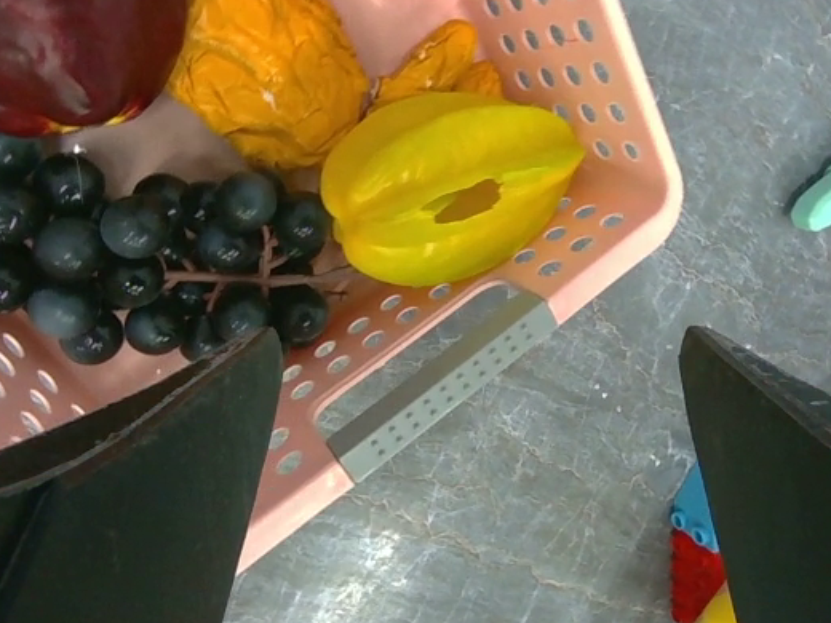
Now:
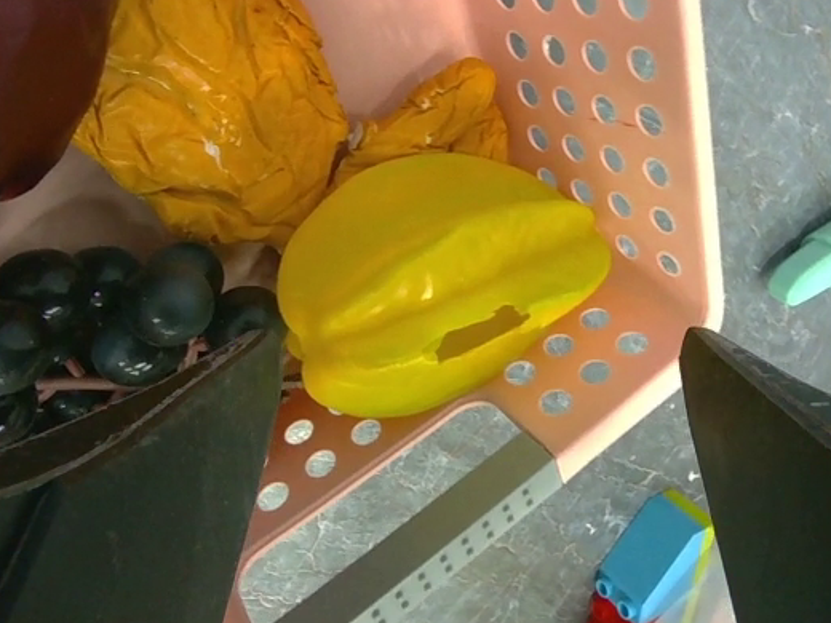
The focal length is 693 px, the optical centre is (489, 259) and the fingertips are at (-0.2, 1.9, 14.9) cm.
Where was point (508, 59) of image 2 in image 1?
[489, 21]
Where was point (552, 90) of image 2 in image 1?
[521, 33]
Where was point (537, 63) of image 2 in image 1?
[507, 15]
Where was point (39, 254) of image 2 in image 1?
[161, 175]
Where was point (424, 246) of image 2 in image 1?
[414, 134]
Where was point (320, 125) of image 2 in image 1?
[344, 77]
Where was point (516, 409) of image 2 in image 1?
[521, 279]
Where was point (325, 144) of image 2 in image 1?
[351, 93]
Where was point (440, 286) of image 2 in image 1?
[434, 168]
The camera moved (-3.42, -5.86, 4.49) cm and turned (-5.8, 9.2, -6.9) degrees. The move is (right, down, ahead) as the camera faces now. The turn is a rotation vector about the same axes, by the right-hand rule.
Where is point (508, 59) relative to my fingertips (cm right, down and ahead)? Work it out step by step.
In image 1: (489, 21)
Lens distortion: small
Without the rotation = (489, 21) rotated by (5.8, -9.2, 6.9) degrees = (409, -68)
Disparity in y = -68 - 59 = -127 px
Pixels from centre = -68 - 259 = -327 px
Depth = (focal length * move down - pixels from centre * move ahead) / disparity = (693 * (-5.86) - (-327) * 4.49) / (-127) = (-4060.98 - (-1468.23)) / (-127) = -2592.75 / (-127) = 20.4 cm
Right of the camera = (x - centre x) * depth / focal length = (508 - 489) * 20.4 / 693 = 0.6 cm
Down from the camera = (y - centre y) * depth / focal length = (59 - 259) * 20.4 / 693 = -5.9 cm
From the fingertips = (right, down, depth) - fingertips = (0.6, -5.9, 20.4) - (-0.2, 1.9, 14.9) = (0.8, -7.8, 5.5) cm
Is that point where the fingertips would close? no
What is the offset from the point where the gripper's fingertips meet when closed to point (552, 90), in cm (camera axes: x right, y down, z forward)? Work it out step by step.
In image 1: (521, 33)
Lens distortion: small
Without the rotation = (521, 33) rotated by (5.8, -9.2, 6.9) degrees = (441, -49)
Disparity in y = -49 - 90 = -139 px
Pixels from centre = -49 - 259 = -308 px
Depth = (focal length * move down - pixels from centre * move ahead) / disparity = (693 * (-5.86) - (-308) * 4.49) / (-139) = (-4060.98 - (-1382.92)) / (-139) = -2678.06 / (-139) = 19.3 cm
Right of the camera = (x - centre x) * depth / focal length = (552 - 489) * 19.3 / 693 = 1.8 cm
Down from the camera = (y - centre y) * depth / focal length = (90 - 259) * 19.3 / 693 = -4.7 cm
From the fingertips = (right, down, depth) - fingertips = (1.8, -4.7, 19.3) - (-0.2, 1.9, 14.9) = (2.0, -6.6, 4.4) cm
Is that point where the fingertips would close? no
